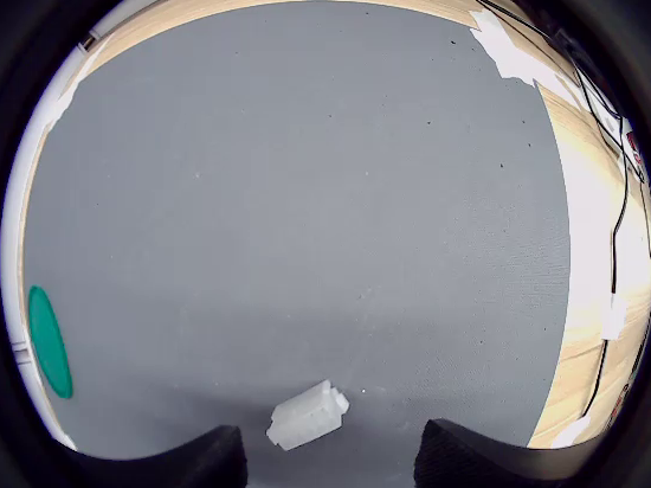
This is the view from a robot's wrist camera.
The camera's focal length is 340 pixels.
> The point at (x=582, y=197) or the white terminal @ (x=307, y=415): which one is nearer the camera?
The white terminal @ (x=307, y=415)
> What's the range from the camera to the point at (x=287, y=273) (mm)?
Approx. 119 mm
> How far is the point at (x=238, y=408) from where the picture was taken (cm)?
Approx. 11 cm
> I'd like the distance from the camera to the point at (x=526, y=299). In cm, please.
Approx. 11 cm
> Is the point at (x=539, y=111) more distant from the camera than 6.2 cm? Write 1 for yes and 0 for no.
1
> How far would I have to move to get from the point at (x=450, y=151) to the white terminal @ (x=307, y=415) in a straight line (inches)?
Approx. 4 in
